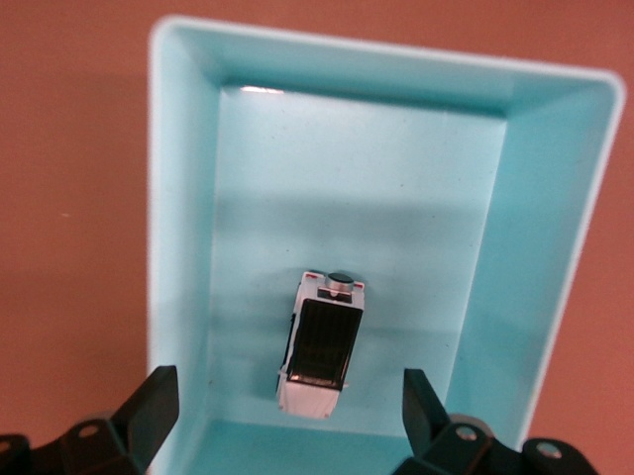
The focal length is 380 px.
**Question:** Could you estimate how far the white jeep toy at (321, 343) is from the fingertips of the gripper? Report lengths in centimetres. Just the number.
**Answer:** 11.5

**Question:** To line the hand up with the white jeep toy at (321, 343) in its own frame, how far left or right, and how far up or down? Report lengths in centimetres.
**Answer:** 1.3 right, then 2.9 down

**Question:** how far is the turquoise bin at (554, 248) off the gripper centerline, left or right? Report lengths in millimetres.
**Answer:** 152 right

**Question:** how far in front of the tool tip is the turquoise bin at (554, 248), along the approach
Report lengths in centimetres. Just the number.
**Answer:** 6.9

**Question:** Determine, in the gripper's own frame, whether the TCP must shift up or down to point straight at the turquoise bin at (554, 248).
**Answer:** up

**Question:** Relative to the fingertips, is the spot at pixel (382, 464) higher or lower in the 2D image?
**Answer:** lower

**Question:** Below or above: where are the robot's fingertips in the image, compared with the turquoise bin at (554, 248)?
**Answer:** below

